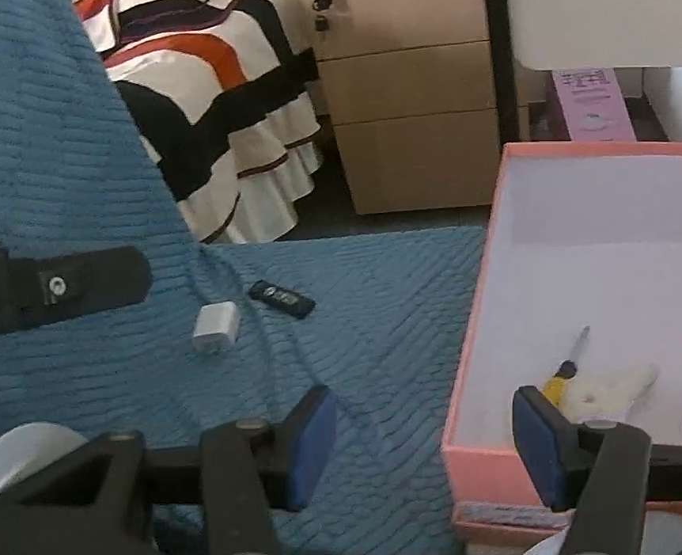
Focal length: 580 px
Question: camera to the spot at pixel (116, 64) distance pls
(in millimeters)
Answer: Approximately 900 millimetres

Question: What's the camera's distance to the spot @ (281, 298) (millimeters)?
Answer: Approximately 613 millimetres

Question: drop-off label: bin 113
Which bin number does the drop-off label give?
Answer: The drop-off label gives bin 113.

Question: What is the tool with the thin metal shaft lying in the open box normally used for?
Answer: It is normally used for tightening or loosening screws.

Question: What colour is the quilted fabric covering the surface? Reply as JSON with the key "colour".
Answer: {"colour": "blue"}

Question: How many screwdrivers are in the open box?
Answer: Just one.

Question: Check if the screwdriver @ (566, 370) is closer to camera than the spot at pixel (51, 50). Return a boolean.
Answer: True

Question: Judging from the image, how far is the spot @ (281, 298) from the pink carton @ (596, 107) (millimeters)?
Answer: Approximately 991 millimetres

